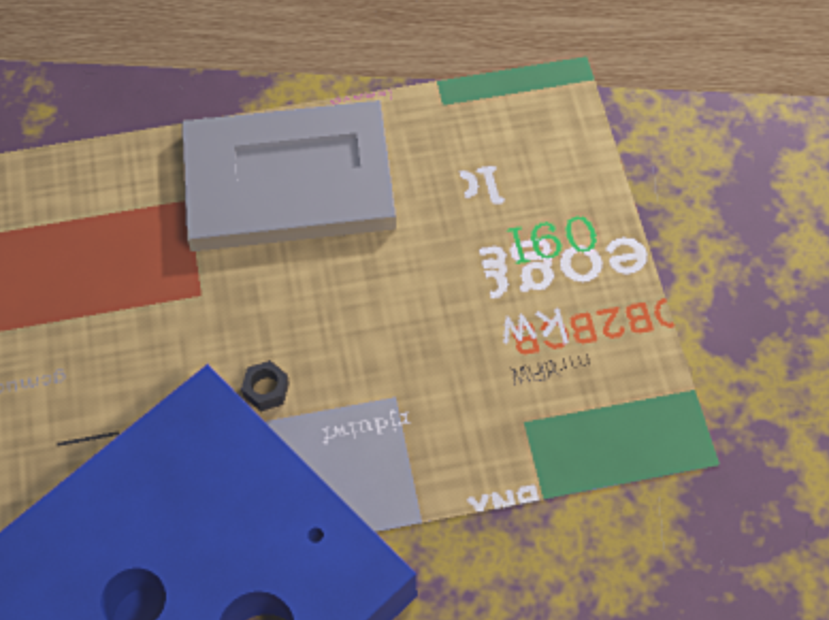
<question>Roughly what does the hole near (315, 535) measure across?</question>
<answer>About 0.7 centimeters</answer>
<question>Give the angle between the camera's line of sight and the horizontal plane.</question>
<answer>About 61°</answer>
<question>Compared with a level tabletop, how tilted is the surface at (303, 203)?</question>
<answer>About 0°</answer>
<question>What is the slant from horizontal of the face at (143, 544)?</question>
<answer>About 0°</answer>
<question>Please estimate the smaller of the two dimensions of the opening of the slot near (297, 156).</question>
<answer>About 2.1 centimeters</answer>
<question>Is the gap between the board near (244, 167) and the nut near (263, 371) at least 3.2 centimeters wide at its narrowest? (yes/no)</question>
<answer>Yes</answer>
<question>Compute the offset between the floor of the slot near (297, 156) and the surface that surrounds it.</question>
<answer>About 0.4 centimeters</answer>
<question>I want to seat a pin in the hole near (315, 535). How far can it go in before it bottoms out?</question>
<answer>About 0.9 centimeters</answer>
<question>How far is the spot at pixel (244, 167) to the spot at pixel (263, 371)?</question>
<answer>About 11.5 centimeters</answer>
